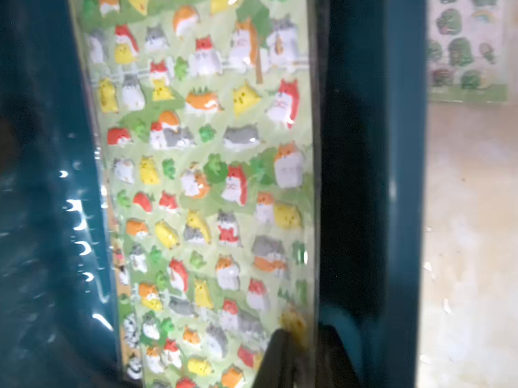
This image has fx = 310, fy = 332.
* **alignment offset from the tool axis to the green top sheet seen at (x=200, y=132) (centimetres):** 3.6 to the left and 5.2 up
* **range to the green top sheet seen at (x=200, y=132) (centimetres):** 10.4
